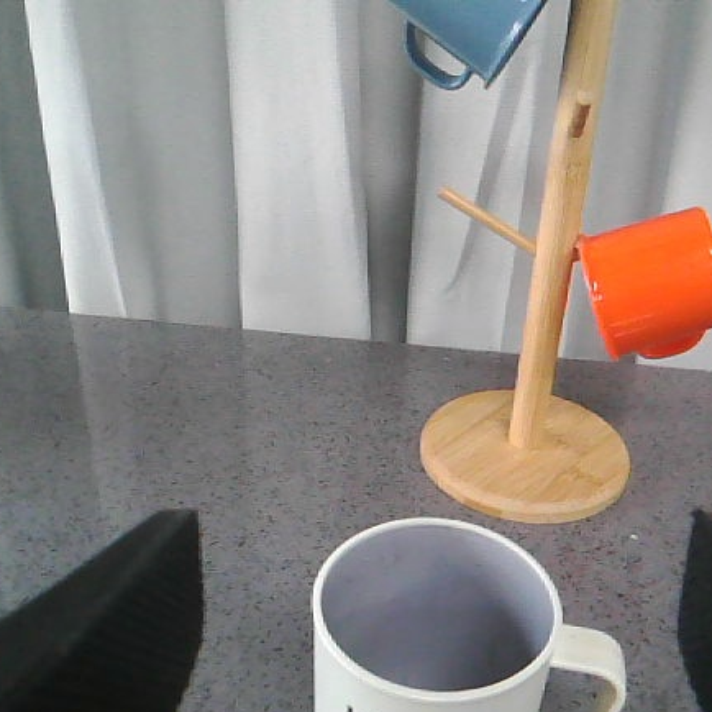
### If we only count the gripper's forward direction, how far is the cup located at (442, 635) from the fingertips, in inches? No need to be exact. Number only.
7

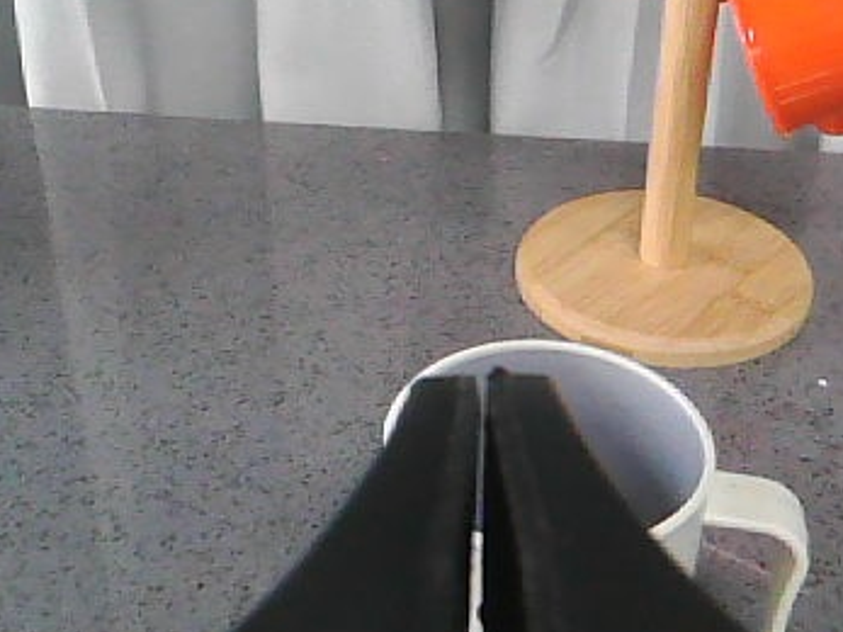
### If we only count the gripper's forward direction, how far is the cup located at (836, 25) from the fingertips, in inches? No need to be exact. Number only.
14

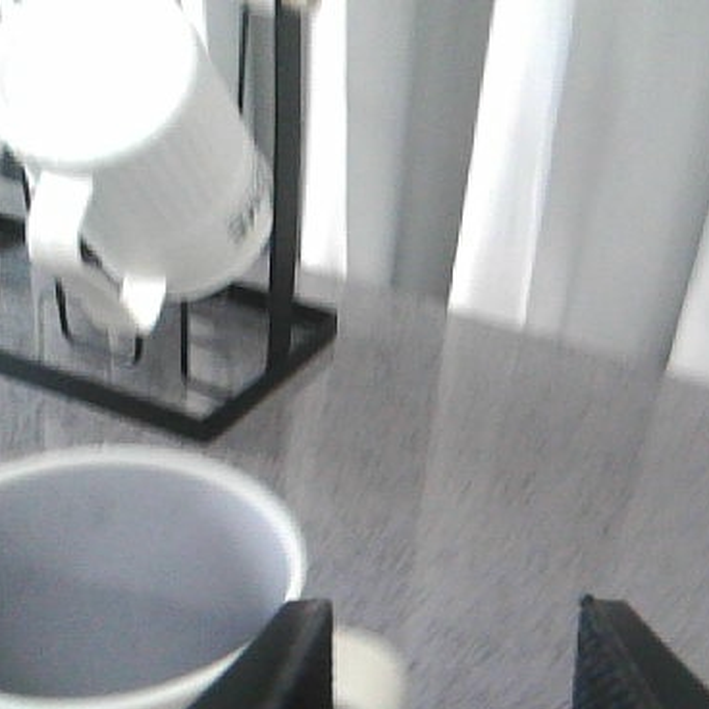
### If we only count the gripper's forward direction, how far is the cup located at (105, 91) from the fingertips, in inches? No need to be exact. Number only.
10

